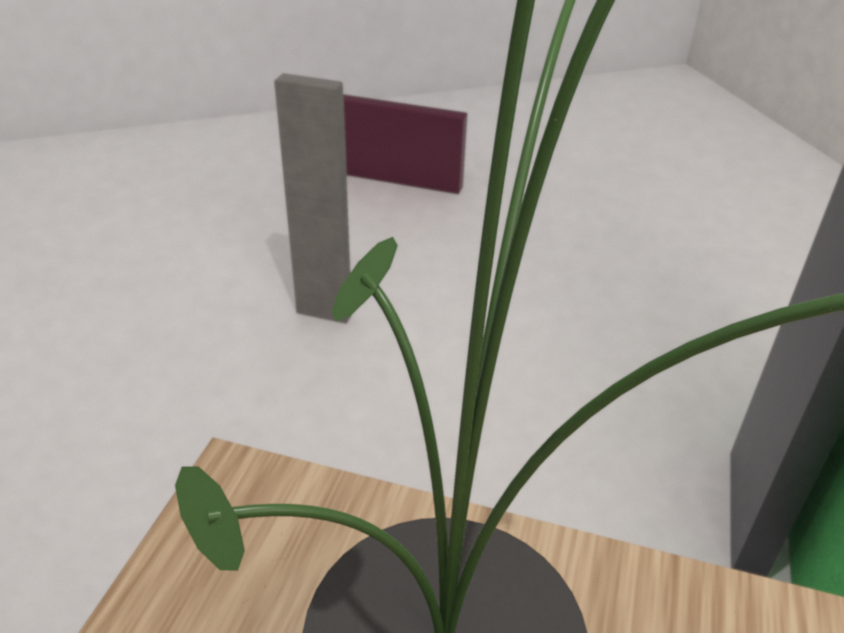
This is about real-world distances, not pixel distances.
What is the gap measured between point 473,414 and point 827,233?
113.3 cm

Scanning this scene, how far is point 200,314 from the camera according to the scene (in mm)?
1898

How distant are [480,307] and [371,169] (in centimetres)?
222.9

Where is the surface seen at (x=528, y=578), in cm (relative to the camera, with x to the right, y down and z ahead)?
(4.6, 11.4, 34.6)

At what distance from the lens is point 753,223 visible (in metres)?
2.279

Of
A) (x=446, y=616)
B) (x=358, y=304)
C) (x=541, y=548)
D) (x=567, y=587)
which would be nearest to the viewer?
(x=358, y=304)

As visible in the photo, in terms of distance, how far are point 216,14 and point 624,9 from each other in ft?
4.911

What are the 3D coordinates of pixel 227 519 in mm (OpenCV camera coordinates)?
(-59, 62, 242)

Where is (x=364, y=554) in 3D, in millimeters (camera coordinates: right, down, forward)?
(-25, 105, 354)

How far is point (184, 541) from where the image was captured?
480 mm

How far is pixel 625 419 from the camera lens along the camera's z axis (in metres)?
1.660

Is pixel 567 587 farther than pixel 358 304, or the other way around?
pixel 567 587

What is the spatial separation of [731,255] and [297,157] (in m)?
1.212

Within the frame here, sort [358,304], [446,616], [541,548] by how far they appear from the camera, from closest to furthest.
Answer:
[358,304], [446,616], [541,548]

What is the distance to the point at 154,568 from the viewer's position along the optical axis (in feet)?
1.526

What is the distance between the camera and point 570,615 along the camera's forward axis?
0.333 meters

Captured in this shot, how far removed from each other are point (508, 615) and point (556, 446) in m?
0.127

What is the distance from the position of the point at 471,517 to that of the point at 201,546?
0.919ft

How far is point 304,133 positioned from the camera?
1.598m

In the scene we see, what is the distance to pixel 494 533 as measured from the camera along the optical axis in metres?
0.364

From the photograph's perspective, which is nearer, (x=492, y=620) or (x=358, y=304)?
(x=358, y=304)

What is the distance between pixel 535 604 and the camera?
0.336 meters
